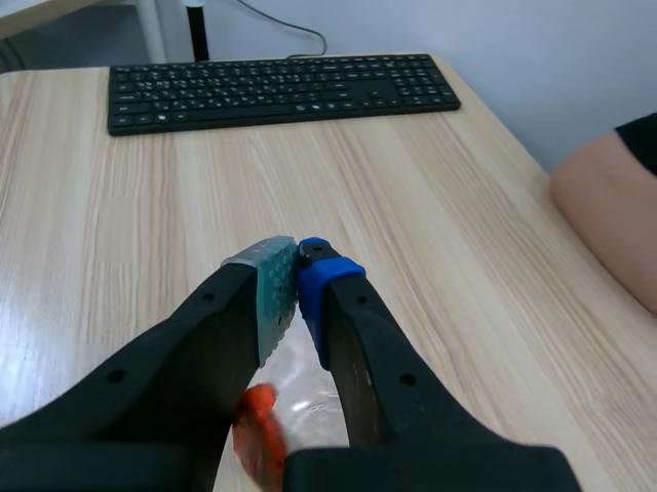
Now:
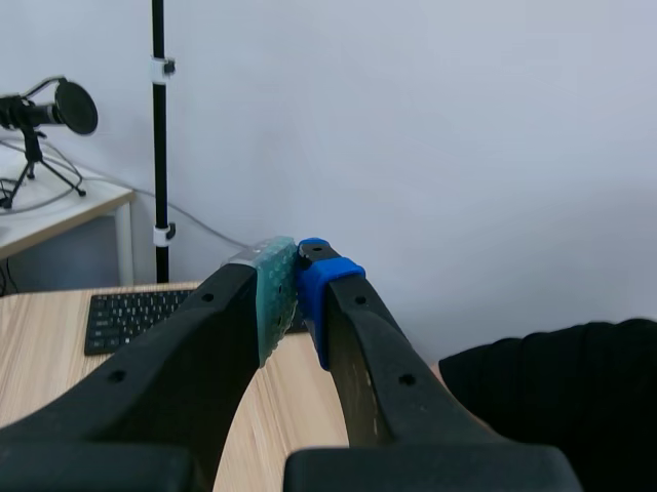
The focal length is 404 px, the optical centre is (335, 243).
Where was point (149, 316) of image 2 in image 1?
[187, 90]
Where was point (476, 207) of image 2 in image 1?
out of view
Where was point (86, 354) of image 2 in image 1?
[111, 133]
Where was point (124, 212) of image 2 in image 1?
out of view
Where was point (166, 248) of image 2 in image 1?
[200, 8]
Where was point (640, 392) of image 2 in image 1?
out of view
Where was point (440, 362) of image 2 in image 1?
[622, 124]
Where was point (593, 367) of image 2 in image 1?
out of view
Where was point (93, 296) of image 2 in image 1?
[112, 68]
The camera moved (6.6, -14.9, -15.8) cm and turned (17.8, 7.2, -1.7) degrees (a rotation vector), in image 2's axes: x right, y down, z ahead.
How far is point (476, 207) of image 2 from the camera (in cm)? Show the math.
Same point in image 1: out of view, so can't triangulate
Depth by eye: about 66.6 cm
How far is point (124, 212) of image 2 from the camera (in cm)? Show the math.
Same point in image 1: out of view, so can't triangulate
Depth by eye: about 92.5 cm
